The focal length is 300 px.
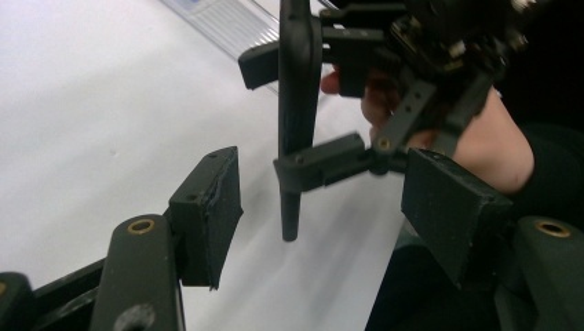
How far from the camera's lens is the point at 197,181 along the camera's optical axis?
8.3 cm

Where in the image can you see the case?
(296, 104)

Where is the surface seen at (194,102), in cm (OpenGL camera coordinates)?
(-9.3, 6.0, -28.6)

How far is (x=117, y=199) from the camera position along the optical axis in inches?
8.52

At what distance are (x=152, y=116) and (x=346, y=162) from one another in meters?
0.198

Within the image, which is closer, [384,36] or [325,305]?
[384,36]

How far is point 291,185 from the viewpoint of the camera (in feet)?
0.441

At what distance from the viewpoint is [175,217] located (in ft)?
0.240

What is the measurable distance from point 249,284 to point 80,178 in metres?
0.146

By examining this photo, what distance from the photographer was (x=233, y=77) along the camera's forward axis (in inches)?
12.64

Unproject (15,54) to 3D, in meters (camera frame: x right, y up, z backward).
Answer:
(-0.217, 0.087, -0.234)

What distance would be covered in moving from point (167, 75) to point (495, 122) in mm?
273

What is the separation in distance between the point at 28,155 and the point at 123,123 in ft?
0.214

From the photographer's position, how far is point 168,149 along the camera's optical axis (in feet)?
0.825

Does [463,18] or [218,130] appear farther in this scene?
[218,130]

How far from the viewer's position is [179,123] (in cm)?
26.8

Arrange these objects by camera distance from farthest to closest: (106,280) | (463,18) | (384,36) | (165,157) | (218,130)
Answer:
(218,130)
(165,157)
(384,36)
(463,18)
(106,280)

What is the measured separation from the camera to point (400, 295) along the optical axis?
0.982 feet
